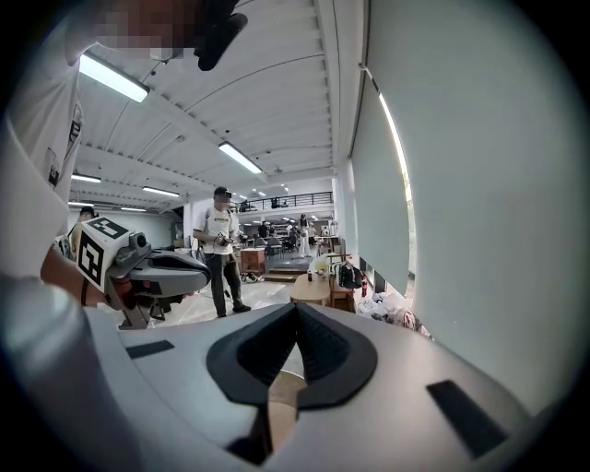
point column 288, row 151/point column 380, row 147 farther from lens:
point column 288, row 151
depth of point column 401, row 198:
766 mm
viewer distance to point column 356, row 261:
2391 mm
